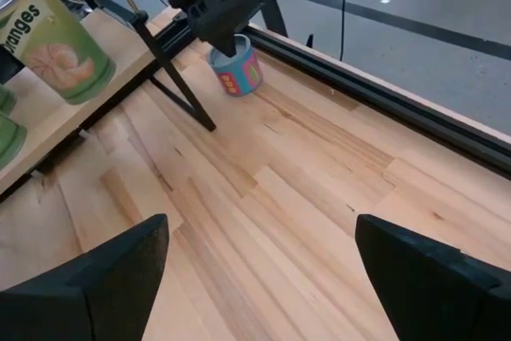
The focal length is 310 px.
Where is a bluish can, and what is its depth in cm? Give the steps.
Position in the image: (237, 70)
Opposite edges: (217, 78), (256, 56)
Size in pixels = sqrt((256 - 217)**2 + (78 - 56)**2) = 45 px
Physical size ~ 6.1 cm
Distance from the camera = focal length * physical size / size in pixels = 310 * 6.1 / 45 = 42.0 cm
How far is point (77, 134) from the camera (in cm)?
55.2
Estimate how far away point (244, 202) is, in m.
0.358
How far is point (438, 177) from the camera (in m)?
0.291
